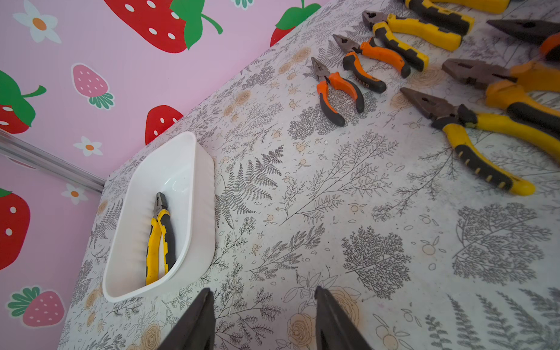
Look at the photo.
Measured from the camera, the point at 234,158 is 0.356 m away.
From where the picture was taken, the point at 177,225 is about 0.340 m away.
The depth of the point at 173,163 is 0.392 m.
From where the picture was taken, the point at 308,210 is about 0.248 m away.
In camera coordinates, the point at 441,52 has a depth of 0.270 m.
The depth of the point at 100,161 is 0.577 m.
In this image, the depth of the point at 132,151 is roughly 0.587 m.
